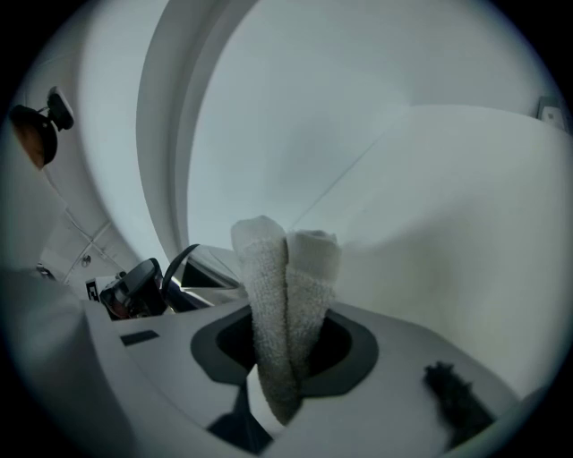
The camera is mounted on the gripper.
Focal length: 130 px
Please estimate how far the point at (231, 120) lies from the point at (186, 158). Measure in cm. Somewhere around 27.9 cm.
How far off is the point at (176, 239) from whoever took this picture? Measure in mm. Roughly 968 mm from the viewpoint.
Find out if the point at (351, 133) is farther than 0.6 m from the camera No.
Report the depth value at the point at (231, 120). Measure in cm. Approximately 34.5 cm.
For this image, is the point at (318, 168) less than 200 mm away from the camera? No.
